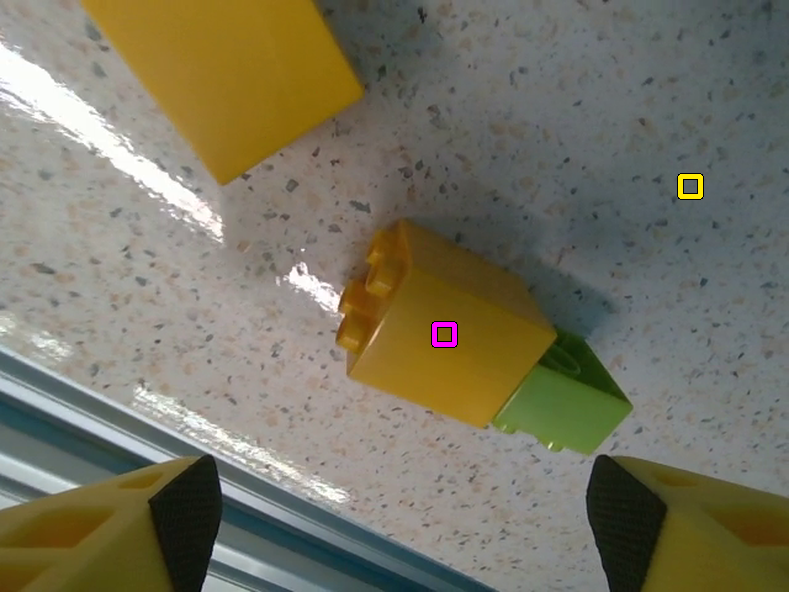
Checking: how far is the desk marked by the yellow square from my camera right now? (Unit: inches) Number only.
5.0

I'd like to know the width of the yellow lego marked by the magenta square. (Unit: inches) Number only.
2.0

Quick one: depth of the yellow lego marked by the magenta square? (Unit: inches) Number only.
4.2

